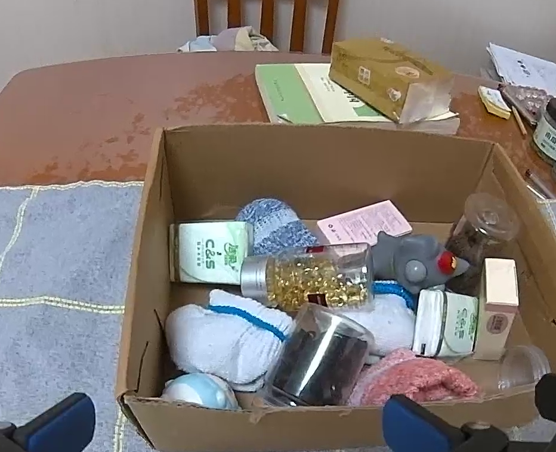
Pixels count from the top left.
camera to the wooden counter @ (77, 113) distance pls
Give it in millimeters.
528 millimeters
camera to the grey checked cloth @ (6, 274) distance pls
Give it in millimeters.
344 millimeters
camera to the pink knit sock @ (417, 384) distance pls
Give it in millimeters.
231 millimeters
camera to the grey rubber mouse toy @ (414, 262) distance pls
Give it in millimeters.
308 millimeters
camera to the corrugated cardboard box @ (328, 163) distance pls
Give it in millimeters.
364 millimeters
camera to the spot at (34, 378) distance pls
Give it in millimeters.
282 millimeters
